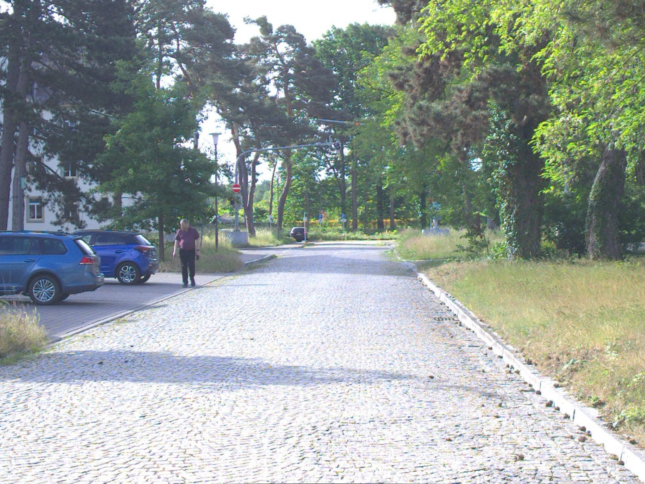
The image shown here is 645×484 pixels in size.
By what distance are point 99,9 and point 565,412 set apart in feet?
156

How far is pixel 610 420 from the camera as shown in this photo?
10355mm

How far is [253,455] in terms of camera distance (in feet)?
29.8

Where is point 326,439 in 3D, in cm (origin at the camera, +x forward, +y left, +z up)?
(978, -3, -139)

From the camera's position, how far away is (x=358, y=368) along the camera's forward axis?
47.8 feet

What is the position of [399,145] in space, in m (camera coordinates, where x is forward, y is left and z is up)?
(45.36, -2.54, 3.14)

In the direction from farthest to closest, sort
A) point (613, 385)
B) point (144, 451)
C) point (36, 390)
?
point (36, 390) > point (613, 385) > point (144, 451)

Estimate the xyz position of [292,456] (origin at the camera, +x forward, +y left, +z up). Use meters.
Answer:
(9.16, 0.20, -1.41)

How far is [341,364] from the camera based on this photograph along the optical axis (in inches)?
594

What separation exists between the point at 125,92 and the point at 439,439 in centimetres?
4950

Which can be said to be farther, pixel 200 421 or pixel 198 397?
pixel 198 397

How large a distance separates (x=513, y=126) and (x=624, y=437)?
2553 cm

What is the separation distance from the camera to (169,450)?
30.6 feet

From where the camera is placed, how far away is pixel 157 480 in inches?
325

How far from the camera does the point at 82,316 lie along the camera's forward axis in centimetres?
2458

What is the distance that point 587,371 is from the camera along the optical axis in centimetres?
1306

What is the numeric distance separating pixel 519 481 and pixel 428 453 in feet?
4.45

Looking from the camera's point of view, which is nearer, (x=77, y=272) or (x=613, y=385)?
(x=613, y=385)

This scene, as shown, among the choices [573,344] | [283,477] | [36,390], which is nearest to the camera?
[283,477]

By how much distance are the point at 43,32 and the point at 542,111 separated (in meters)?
28.4

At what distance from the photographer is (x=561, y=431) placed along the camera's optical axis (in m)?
10.3

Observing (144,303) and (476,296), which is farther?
(144,303)

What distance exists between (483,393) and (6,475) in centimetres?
541
